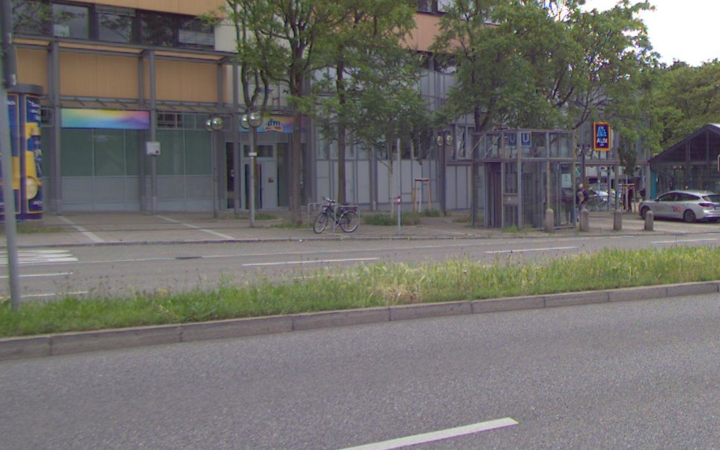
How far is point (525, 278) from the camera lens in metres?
8.42

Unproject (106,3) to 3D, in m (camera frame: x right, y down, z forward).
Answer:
(-10.68, -9.16, 31.78)

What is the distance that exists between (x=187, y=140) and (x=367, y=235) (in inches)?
589

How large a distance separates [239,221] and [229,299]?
18.5 m

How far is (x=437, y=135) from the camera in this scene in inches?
1341

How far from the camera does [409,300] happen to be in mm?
7522

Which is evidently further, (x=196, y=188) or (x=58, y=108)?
(x=196, y=188)

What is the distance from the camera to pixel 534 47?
3137 cm

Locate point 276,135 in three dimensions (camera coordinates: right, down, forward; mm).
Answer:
(-3975, -4254, 35185)

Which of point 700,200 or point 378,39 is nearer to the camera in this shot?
point 378,39

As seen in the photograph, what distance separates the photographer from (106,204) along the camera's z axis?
32.0 m

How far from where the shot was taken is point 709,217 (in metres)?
29.3

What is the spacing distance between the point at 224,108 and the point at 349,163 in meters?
6.72

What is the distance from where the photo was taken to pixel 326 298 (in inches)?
291

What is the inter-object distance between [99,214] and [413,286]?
844 inches

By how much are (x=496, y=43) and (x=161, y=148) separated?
1601 cm

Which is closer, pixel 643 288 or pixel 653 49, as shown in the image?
pixel 643 288

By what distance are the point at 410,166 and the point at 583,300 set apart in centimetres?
2973

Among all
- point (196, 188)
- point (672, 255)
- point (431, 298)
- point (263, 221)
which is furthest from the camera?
point (196, 188)

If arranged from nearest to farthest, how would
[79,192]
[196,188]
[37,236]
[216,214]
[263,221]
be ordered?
[37,236]
[263,221]
[216,214]
[79,192]
[196,188]

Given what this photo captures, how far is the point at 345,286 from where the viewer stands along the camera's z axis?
311 inches

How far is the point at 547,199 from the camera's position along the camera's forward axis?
25.1 metres

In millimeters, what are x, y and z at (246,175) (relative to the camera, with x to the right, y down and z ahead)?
(-4484, -1981, 29482)
